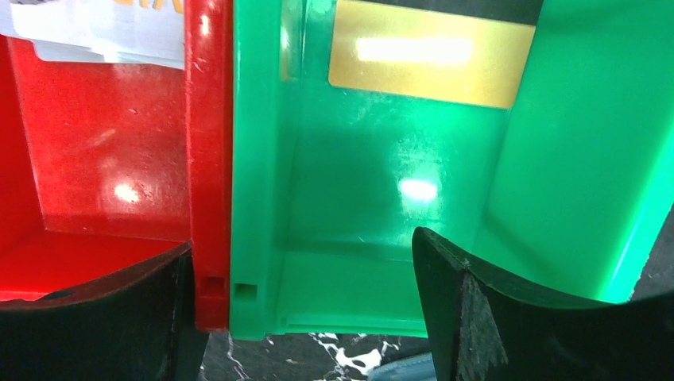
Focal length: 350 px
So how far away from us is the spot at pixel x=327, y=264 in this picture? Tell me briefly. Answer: The range from the camera to the spot at pixel x=327, y=264 is 6.8in.
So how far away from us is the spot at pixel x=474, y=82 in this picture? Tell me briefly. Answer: The range from the camera to the spot at pixel x=474, y=82 is 6.1in.
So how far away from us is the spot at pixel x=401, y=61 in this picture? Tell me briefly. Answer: The range from the camera to the spot at pixel x=401, y=61 is 6.0in.
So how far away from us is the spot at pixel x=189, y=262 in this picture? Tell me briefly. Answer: The range from the camera to the spot at pixel x=189, y=262 is 4.2in.
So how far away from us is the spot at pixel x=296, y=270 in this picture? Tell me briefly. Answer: The range from the camera to the spot at pixel x=296, y=270 is 6.5in.
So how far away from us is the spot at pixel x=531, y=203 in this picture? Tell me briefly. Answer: The range from the camera to the spot at pixel x=531, y=203 is 5.8in.
